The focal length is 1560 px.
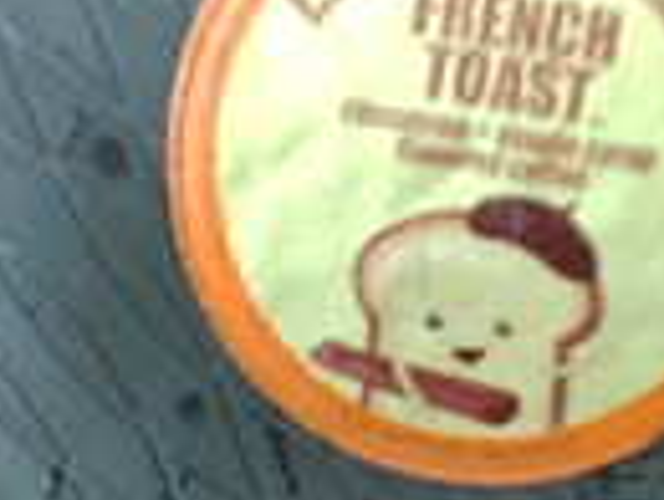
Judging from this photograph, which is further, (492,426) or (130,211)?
(130,211)

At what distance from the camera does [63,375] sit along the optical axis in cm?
17.2

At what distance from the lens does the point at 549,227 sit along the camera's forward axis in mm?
120

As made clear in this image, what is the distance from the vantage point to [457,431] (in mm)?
126

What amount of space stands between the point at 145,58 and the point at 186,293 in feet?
0.081

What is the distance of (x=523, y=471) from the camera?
0.126 m

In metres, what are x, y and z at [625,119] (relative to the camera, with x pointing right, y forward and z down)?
(0.022, 0.117, -0.010)

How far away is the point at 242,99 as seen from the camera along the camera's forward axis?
0.120 metres

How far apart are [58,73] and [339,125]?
0.177ft

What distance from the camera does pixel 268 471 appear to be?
0.174 metres

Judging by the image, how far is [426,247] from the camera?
0.397 ft

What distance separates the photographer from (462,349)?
0.405 feet

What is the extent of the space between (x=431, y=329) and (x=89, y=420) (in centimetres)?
6.2

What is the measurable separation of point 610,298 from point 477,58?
0.070 ft

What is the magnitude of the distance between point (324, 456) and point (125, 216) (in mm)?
34

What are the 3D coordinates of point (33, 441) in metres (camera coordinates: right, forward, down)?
(-0.033, 0.174, 0.021)

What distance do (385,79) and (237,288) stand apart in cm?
2.1

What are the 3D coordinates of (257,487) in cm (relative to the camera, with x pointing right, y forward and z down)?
(-0.8, 17.4, 2.6)

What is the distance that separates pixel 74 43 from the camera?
0.164 meters
